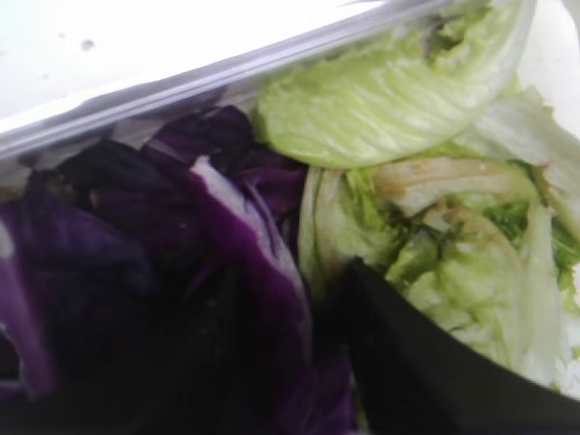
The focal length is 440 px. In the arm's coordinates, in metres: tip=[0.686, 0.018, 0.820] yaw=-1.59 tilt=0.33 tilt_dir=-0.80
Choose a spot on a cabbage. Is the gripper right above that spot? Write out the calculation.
Cabbage: pixel (236, 236)
Going straight down, the gripper lands at: (294, 299)
Error right in the picture: about -0.015 m
Error up in the picture: about 0.019 m
Picture right, in the arm's axes = (cos(yaw), sin(yaw)) = (cos(-1.59), sin(-1.59)) = (-0.019, -1.000)
Picture up, in the arm's axes = (-sin(yaw), cos(yaw)) = (1.000, -0.019)
Move = error right * picture right + error up * picture up = -0.015 * (-0.019, -1.000) + 0.019 * (1.000, -0.019) = (0.019, 0.015) m
Target = tip + move = (0.686, 0.018) + (0.019, 0.015) = (0.705, 0.033) m
Distance to move = sqrt(0.019^2 + 0.015^2) = 0.024 m
Lined up (within 0.02 m)? 0.024 >= 0.02, so no
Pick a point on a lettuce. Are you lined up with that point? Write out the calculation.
Lettuce: pixel (390, 119)
Going straight down, the gripper lands at: (294, 299)
Error right in the picture: about 0.025 m
Error up in the picture: about 0.048 m
Picture right, in the arm's axes = (cos(yaw), sin(yaw)) = (cos(-1.59), sin(-1.59)) = (-0.019, -1.000)
Picture up, in the arm's axes = (-sin(yaw), cos(yaw)) = (1.000, -0.019)
Move = error right * picture right + error up * picture up = 0.025 * (-0.019, -1.000) + 0.048 * (1.000, -0.019) = (0.048, -0.026) m
Target = tip + move = (0.686, 0.018) + (0.048, -0.026) = (0.734, -0.008) m
Distance to move = sqrt(0.048^2 + (-0.026)^2) = 0.055 m
Lined up (within 0.02 m)? 0.055 >= 0.02, so no
